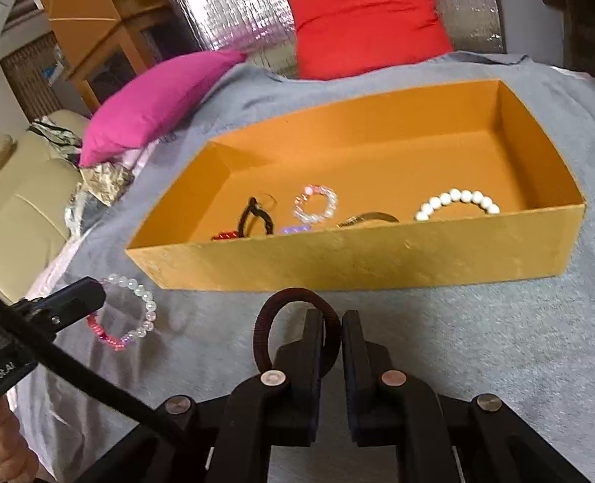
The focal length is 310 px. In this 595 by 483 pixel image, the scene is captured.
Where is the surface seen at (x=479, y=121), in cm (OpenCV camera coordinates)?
(19.1, -12.9, 27.0)

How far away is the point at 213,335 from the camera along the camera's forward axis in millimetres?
236

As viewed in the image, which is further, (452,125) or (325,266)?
(452,125)

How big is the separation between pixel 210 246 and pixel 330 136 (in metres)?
0.203

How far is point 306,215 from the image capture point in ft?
0.903

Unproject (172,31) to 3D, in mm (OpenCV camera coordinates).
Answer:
(-488, -770, 887)

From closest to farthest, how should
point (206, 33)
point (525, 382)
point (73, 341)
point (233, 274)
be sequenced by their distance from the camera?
1. point (525, 382)
2. point (233, 274)
3. point (73, 341)
4. point (206, 33)

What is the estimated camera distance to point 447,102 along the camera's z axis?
26.8 centimetres

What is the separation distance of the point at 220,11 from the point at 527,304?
3.707 feet

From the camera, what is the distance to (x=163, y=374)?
22.8 centimetres

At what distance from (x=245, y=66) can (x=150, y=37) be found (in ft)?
1.925

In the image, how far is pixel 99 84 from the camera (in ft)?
2.945

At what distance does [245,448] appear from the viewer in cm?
5.3

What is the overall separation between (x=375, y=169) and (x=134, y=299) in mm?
307

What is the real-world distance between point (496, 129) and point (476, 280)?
19.9 centimetres

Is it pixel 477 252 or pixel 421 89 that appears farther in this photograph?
pixel 421 89

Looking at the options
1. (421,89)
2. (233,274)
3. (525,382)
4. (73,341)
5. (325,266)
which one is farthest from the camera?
(73,341)

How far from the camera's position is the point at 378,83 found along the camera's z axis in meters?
0.497

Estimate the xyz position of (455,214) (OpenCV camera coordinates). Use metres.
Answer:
(0.119, -0.020, 0.212)

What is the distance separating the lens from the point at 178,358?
9.21 inches

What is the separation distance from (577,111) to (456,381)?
1.130 ft

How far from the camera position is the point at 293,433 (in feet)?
0.216

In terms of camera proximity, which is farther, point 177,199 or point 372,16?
point 372,16
